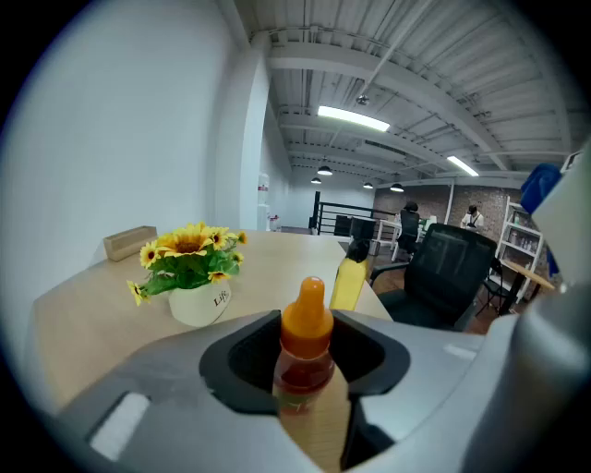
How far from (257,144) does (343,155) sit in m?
3.755

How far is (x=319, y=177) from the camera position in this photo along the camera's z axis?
5021 mm

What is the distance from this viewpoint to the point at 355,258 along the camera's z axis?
0.182m

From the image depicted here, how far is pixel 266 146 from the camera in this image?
7.861 feet

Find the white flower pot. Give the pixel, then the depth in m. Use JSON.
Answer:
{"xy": [196, 304], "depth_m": 0.176}

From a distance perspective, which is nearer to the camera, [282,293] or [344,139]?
[282,293]

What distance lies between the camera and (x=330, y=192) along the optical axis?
5137 mm

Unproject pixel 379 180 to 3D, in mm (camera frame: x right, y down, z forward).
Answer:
(3336, -2350, 5012)

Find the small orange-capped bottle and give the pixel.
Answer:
[306, 337]

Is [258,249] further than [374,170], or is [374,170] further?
[374,170]

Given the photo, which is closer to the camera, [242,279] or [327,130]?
[242,279]

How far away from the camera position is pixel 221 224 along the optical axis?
114.9 cm

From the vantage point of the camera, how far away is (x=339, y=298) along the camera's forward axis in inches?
7.76

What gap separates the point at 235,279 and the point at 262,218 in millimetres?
1647

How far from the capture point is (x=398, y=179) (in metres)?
4.764

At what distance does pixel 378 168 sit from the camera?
15.381 feet

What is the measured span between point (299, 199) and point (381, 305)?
5.182 metres

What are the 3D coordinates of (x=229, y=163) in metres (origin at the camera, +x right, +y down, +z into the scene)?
(-0.574, -0.629, 1.019)

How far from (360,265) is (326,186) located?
5.395 metres
